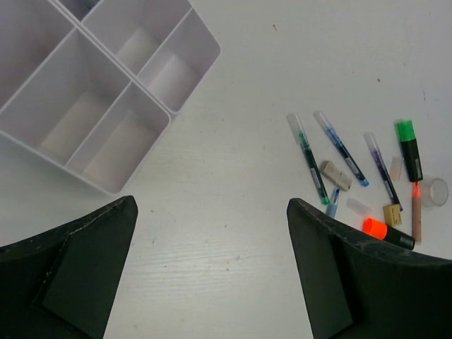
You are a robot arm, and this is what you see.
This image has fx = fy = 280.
Q1. am i left of the light blue pen located at 319,116
a) Yes b) No
A1. a) Yes

Q2. Would the hand remain short of the white plastic tray located at 93,87 following a 80 millimeters forward move along its axis?
a) Yes b) No
A2. a) Yes

Q3. How far away does the light blue pen located at 319,116 sit from the point where this was shot?
a) 786 millimeters b) 216 millimeters c) 412 millimeters
A3. c) 412 millimeters

Q4. Estimate how far the white plastic tray located at 93,87 sits to the left or right of the gripper tips.
a) right by 138 millimeters b) left by 138 millimeters
A4. b) left by 138 millimeters

